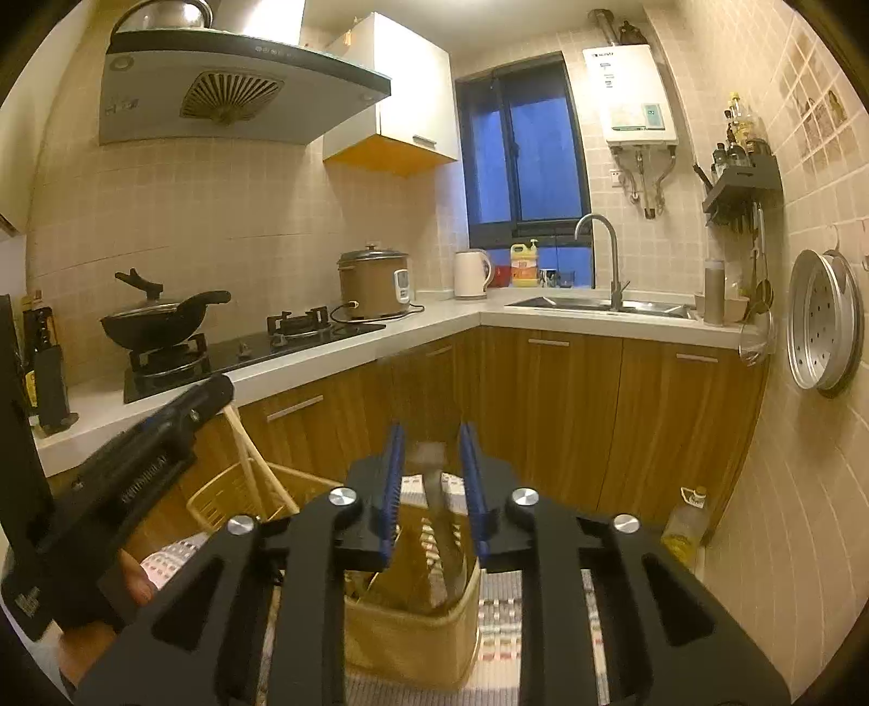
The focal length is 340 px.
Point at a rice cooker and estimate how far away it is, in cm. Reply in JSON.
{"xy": [374, 283], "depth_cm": 114.5}
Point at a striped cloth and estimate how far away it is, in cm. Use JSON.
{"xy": [499, 619], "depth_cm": 21.0}
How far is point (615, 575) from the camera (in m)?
0.056
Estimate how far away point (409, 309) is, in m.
1.301
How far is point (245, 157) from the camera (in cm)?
95.4
